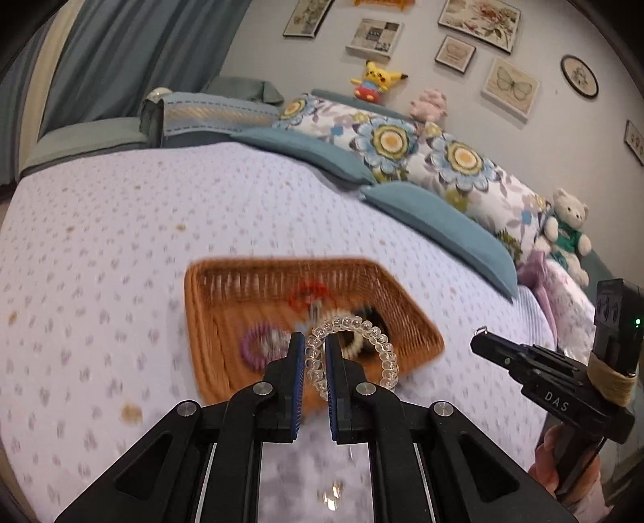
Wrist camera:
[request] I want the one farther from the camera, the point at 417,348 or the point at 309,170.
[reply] The point at 309,170.
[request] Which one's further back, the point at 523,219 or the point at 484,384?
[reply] The point at 523,219.
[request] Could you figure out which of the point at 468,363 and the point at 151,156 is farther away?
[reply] The point at 151,156.
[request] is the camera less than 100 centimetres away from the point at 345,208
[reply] Yep.
